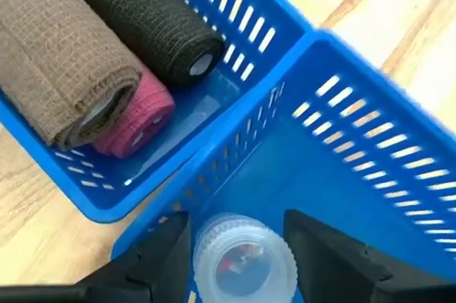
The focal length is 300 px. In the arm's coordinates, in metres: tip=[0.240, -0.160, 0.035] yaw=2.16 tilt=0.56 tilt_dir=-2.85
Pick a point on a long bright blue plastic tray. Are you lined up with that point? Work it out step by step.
Long bright blue plastic tray: pixel (392, 174)
Going straight down, the gripper lands at: (238, 219)
Gap right in the image ~ 0.093 m
Gap up in the image ~ 0.024 m
Image right, in the arm's axes = (cos(yaw), sin(yaw)) = (cos(2.16), sin(2.16)) = (-0.556, 0.831)
Image up, in the arm's axes = (-sin(yaw), cos(yaw)) = (-0.831, -0.556)
Move = gap right * image right + gap up * image up = 0.093 * (-0.556, 0.831) + 0.024 * (-0.831, -0.556) = (-0.072, 0.064) m
New position = tip + move = (0.240, -0.160) + (-0.072, 0.064) = (0.168, -0.096) m
Length of the move = sqrt((-0.072)**2 + 0.064**2) = 0.096 m
Lined up (within 0.02 m)? 0.096 >= 0.02, so no
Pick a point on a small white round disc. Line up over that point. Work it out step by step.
Small white round disc: pixel (242, 271)
Going straight down, the gripper lands at: (238, 219)
Gap right in the image ~ -0.001 m
Gap up in the image ~ -0.017 m
Image right, in the arm's axes = (cos(yaw), sin(yaw)) = (cos(2.16), sin(2.16)) = (-0.556, 0.831)
Image up, in the arm's axes = (-sin(yaw), cos(yaw)) = (-0.831, -0.556)
Move = gap right * image right + gap up * image up = -0.001 * (-0.556, 0.831) + (-0.017) * (-0.831, -0.556) = (0.015, 0.009) m
New position = tip + move = (0.240, -0.160) + (0.015, 0.009) = (0.255, -0.151) m
Length of the move = sqrt(0.015**2 + 0.009**2) = 0.017 m
Already lined up (within 0.02 m)? 0.017 < 0.02, so yes
